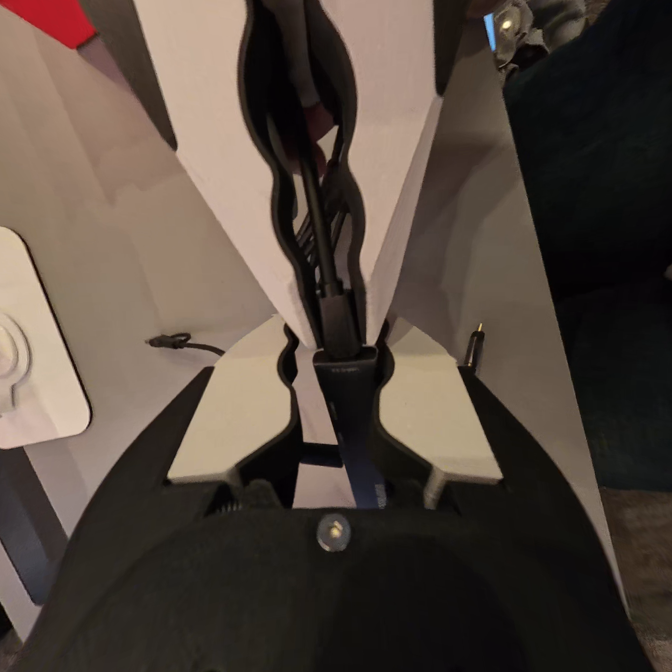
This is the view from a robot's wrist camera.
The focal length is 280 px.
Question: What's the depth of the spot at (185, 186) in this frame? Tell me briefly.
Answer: The camera is 0.245 meters from the spot at (185, 186).

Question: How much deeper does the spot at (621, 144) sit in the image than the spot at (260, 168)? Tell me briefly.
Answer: Something like 0.146 meters.

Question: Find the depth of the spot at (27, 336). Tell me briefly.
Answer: 0.302 meters or so.

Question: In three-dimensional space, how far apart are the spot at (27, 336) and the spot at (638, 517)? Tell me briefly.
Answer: It's about 1.526 meters.

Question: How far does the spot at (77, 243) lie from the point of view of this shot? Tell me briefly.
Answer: Roughly 0.275 meters.

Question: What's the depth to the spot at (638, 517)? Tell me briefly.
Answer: That's 0.890 meters.

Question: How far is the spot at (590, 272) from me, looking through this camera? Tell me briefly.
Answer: Looks like 0.268 meters.

